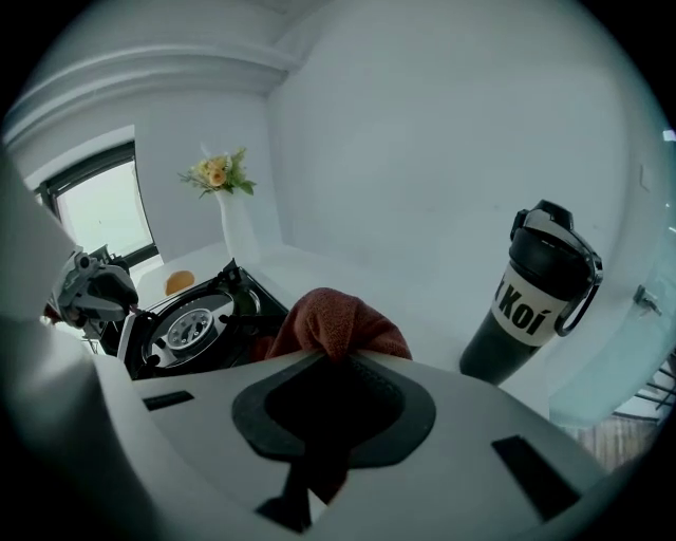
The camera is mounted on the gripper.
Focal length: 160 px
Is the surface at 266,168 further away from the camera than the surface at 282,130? yes
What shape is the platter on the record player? Round, like a disc
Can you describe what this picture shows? A fisheye view from a gripper shows a reddish-brown cloth on a white surface, with a record player, a vase of flowers and a dark bottle around it.
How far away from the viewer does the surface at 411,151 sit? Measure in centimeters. 52.8cm
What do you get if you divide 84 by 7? Dividing 84 by 7 gives 12.
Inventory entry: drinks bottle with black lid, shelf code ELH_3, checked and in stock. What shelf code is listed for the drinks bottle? ELH_3
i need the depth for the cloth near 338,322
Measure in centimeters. 10.4cm
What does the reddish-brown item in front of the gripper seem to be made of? Soft fabric
